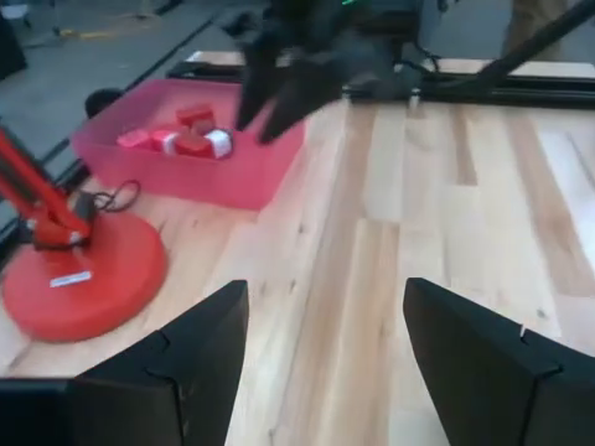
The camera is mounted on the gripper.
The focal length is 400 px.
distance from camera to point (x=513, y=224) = 0.431 m.
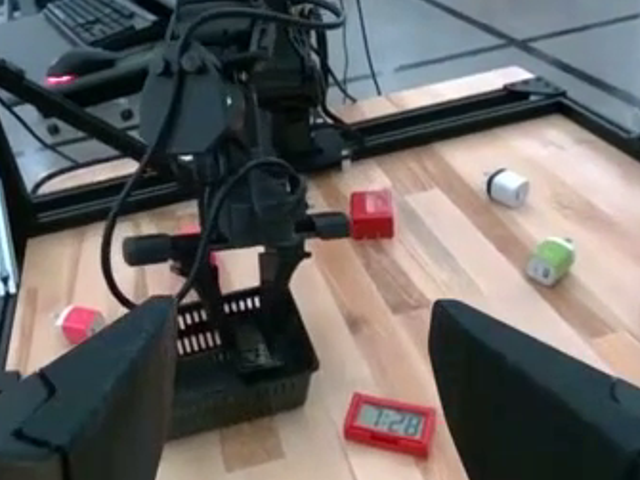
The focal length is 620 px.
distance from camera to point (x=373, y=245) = 0.672 m.
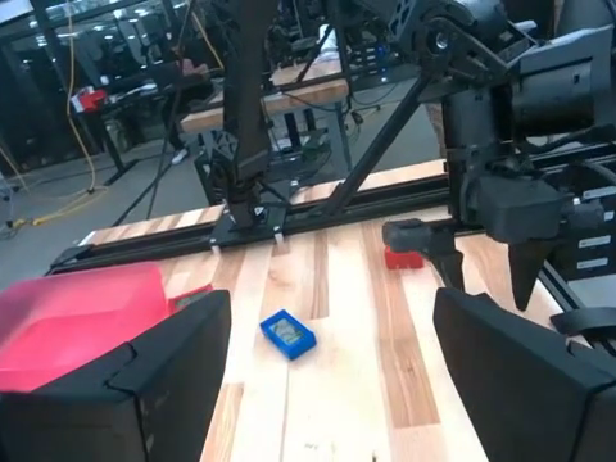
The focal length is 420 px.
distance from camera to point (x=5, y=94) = 4.599 m.
